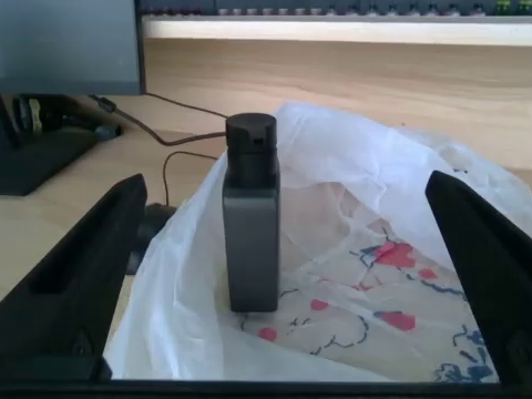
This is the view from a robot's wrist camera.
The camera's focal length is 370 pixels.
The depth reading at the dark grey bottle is 23 cm.
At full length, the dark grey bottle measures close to 14 cm.
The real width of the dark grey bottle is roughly 4 cm.
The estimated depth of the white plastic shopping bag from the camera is 36 cm.
